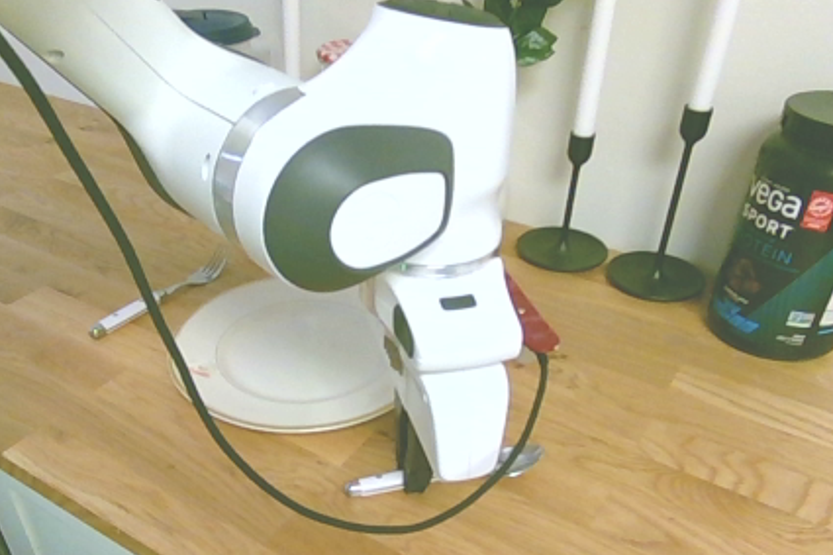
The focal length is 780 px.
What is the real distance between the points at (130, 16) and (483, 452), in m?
0.298
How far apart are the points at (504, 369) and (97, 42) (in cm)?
27.2
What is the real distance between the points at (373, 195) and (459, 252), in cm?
9.8
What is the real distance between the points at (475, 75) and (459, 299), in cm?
12.2
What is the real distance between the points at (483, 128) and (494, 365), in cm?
13.2
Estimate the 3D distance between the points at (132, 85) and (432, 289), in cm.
19.3
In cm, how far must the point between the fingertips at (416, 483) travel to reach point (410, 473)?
3.1
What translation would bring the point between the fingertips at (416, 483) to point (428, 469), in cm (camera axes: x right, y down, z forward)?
0.7, -1.4, -2.7
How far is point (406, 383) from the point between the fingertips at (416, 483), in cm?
12.2
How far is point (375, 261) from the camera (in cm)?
38.2
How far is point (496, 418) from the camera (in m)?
0.455
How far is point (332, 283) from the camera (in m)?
0.383
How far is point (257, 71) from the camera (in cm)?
41.0
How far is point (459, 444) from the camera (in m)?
0.458
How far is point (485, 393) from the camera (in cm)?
44.7
